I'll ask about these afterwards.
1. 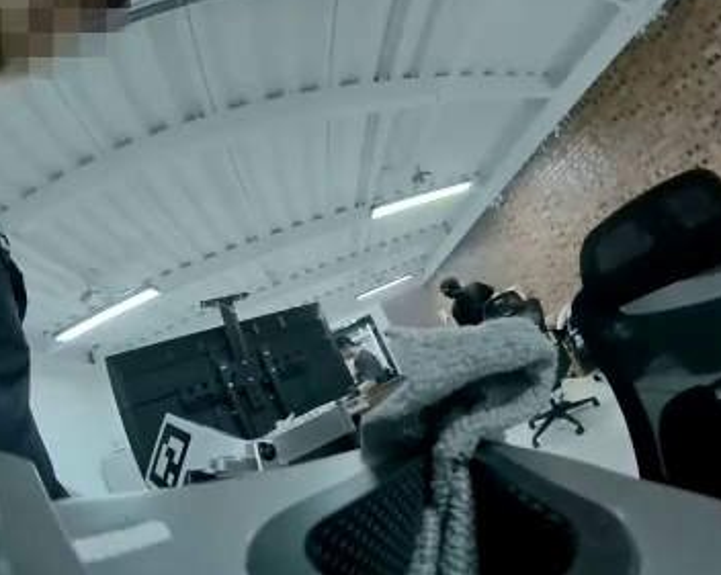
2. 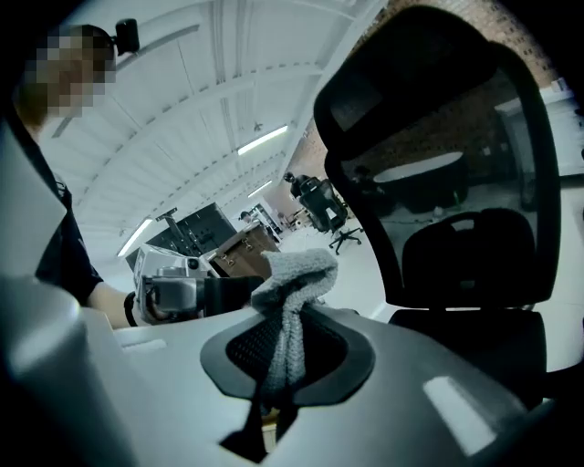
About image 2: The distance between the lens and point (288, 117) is 2.6m.
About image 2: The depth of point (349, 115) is 0.2m.
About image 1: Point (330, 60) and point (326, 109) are 0.3m apart.
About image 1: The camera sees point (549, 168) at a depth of 2.7m.
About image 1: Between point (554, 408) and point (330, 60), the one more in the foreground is point (330, 60).
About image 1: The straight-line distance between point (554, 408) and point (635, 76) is 2.8m.
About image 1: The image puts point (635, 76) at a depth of 1.5m.
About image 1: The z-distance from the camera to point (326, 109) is 1.9m.
